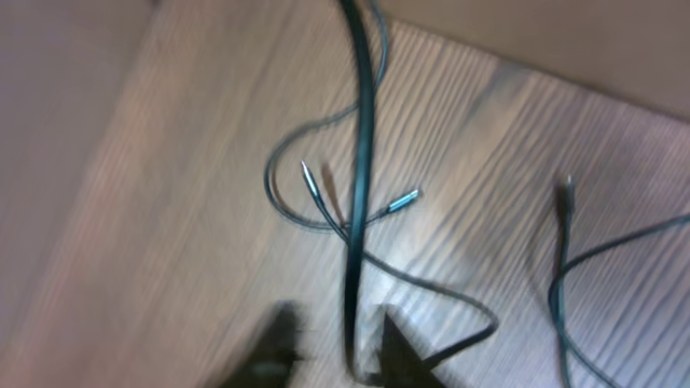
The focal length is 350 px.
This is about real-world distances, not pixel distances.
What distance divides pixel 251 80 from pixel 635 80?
32.0 centimetres

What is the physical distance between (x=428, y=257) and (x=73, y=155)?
40.9 cm

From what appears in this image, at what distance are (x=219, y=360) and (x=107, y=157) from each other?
0.266m

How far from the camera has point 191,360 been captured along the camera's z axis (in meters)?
0.358

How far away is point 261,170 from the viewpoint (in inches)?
13.78

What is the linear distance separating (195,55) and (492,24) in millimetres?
300

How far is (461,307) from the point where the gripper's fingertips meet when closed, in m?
0.227

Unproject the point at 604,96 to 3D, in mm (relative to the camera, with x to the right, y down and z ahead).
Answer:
(203, -74, 269)

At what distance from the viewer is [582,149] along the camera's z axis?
27.2 cm

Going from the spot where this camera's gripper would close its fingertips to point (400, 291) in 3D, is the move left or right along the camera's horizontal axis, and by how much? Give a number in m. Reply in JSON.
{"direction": "right", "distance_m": 0.051}

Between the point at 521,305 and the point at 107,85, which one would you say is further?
the point at 107,85

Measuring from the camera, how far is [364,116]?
0.323 m

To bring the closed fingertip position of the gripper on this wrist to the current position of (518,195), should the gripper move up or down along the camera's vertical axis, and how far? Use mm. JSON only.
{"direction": "up", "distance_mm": 32}

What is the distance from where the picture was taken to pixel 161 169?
385 mm

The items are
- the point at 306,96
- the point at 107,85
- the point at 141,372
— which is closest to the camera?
the point at 306,96

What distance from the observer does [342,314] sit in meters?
0.317

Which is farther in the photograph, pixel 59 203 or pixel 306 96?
pixel 59 203

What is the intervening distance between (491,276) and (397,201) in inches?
3.86

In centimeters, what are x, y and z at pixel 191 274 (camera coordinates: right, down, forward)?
(-15.8, 8.6, 36.5)

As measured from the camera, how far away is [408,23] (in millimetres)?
311

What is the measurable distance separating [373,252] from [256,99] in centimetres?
19.3

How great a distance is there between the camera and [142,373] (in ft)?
1.228

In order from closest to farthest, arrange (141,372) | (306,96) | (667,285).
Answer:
1. (667,285)
2. (306,96)
3. (141,372)

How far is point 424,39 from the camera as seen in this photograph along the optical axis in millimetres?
312

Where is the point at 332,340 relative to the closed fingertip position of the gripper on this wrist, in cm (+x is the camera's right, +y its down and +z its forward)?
(-0.8, 10.0, 22.3)

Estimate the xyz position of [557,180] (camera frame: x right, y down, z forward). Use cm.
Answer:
(17.1, -0.9, 27.5)

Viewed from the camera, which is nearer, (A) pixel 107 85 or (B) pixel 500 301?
(B) pixel 500 301
